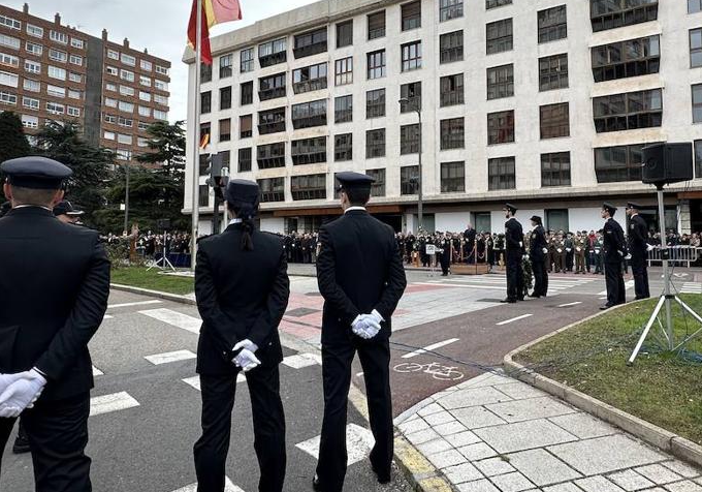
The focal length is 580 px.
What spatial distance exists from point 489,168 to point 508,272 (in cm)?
2446

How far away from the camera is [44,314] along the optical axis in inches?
116

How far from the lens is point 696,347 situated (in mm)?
6799

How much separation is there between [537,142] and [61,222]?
33.9m

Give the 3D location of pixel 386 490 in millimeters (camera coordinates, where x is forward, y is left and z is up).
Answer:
(4030, -254, -1579)

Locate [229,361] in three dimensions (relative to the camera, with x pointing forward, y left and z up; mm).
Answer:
(3467, 672, -632)

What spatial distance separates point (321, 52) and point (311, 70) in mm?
1730

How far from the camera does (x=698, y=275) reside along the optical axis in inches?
806

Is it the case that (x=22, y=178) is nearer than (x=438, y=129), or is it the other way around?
(x=22, y=178)

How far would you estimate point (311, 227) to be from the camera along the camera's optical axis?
45765 mm

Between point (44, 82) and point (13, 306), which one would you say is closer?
point (13, 306)

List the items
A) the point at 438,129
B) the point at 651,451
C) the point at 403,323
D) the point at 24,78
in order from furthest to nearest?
the point at 24,78
the point at 438,129
the point at 403,323
the point at 651,451

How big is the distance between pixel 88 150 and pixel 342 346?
53.8 m

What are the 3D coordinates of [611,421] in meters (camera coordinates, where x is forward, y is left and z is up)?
(4.77, -2.14, -1.41)

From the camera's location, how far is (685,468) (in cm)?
385

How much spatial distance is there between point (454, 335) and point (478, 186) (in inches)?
1120

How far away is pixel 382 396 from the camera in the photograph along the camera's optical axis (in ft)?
13.2

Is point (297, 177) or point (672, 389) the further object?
point (297, 177)

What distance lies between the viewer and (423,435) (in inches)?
189

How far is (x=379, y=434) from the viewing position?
13.4ft

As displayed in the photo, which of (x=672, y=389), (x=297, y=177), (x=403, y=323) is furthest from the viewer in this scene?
(x=297, y=177)

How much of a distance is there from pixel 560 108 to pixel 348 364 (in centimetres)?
3275

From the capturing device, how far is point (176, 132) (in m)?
51.9
